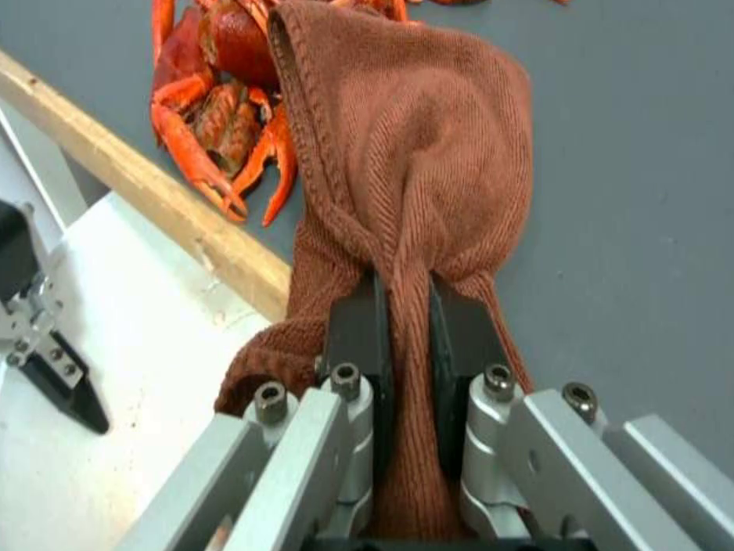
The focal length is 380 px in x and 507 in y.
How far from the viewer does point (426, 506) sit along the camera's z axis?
95 mm

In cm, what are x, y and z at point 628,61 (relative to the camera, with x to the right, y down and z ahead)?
(15.3, -9.4, 22.0)

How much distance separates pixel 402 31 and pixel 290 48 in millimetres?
49

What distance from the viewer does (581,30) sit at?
0.780ft

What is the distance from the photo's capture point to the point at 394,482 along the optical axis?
3.85 inches

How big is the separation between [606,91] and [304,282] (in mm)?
183

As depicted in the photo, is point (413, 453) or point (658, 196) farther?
point (658, 196)

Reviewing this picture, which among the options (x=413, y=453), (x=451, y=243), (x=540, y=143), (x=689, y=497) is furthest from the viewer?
(x=540, y=143)

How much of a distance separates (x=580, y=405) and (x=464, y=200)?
6.6 cm

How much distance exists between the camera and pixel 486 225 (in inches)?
5.31

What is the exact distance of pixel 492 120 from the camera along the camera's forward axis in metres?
0.149

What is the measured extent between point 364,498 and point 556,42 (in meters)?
0.234

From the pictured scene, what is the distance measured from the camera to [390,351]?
109 millimetres

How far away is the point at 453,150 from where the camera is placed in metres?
0.136

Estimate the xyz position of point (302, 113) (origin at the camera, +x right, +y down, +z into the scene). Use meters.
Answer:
(-0.023, -0.044, 0.137)

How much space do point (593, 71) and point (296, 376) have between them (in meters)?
0.210

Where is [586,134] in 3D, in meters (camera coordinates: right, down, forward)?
(0.109, -0.053, 0.188)

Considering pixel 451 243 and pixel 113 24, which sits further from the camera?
pixel 113 24

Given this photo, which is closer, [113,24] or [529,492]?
[529,492]

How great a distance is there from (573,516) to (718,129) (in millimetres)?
206

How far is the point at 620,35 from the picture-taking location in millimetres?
236

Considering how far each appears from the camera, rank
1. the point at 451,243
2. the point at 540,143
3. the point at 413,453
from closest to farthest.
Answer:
the point at 413,453 < the point at 451,243 < the point at 540,143

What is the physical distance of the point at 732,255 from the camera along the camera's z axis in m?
0.149
